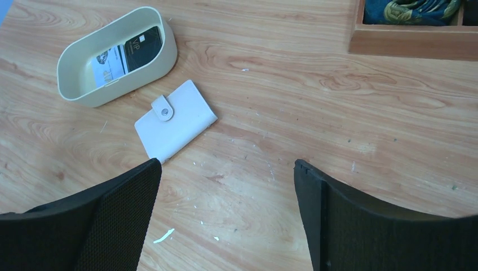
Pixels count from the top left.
If you stood opposite the camera facing the lens, which side is the brown wooden compartment box at (442, 42) on, left or right?
left
Suppose the picture is shown in a mirror. Does the brown wooden compartment box at (442, 42) then appear on the right?
no
